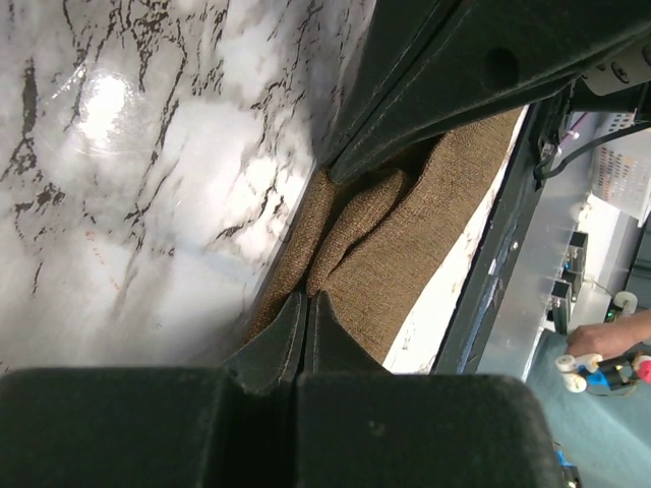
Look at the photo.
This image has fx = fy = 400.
Does the spot at 191,278 appear closer to the camera than the spot at 627,262 in this picture?
Options: Yes | No
Yes
Along the viewing direction, how far away is the spot at 594,409?
Options: 269.9 cm | 81.4 cm | 491.2 cm | 148.2 cm
81.4 cm
Judge whether the spot at 460,37 lies more than 3.5 cm away from the camera.
Options: No | Yes
Yes
depth of the spot at 589,291
Options: 100.6 cm | 201.6 cm | 50.2 cm | 404.1 cm
100.6 cm
need distance the spot at 564,218 to the spot at 253,250
Options: 107.9 cm | 283.6 cm | 66.6 cm | 175.0 cm
66.6 cm
